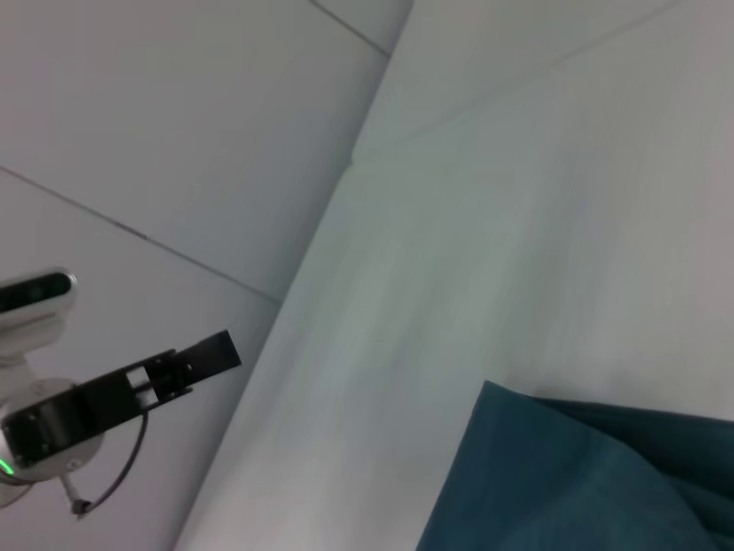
Tell me how far into the scene the spot at (309, 498) sits, measured from the camera. Answer: 0.593 m
Work out how far the spot at (458, 533) is from the spot at (52, 60). Answer: 0.746 m
Has the spot at (410, 385) got more than 0.3 m of space between it and the camera? Answer: yep
Tell me which of the spot at (458, 533) and the spot at (84, 268) is more distant from the lens. Answer: the spot at (84, 268)
how far is it the spot at (410, 385) to the spot at (537, 296) Answer: 0.135 m
The spot at (337, 463) or the spot at (52, 60): which one is farther away from the camera? Answer: the spot at (52, 60)
